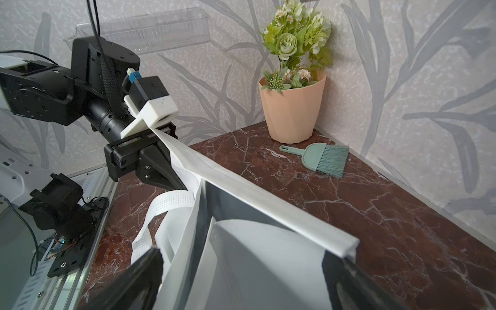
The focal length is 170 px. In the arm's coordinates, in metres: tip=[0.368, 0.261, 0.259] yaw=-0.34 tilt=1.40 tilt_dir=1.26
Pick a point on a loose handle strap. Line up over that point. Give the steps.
Loose handle strap: pixel (165, 200)
Where the gripper would land: below the picture
Error right in the picture ≈ -0.111 m
Error up in the picture ≈ 0.103 m
Picture right, in the arm's axes = (cos(yaw), sin(yaw)) = (cos(-0.34), sin(-0.34)) = (0.943, -0.333)
Picture up, in the arm's axes = (-sin(yaw), cos(yaw)) = (0.333, 0.943)
Move = error right × picture right + error up × picture up = -0.111 × (0.943, -0.333) + 0.103 × (0.333, 0.943) = (-0.070, 0.134) m
Target = tip + move = (0.368, 0.261) + (-0.070, 0.134) = (0.298, 0.395) m
Distance to move = √((-0.070)² + 0.134²) = 0.151 m
Lined up before the move (within 0.02 m)? 0.151 ≥ 0.02, so no
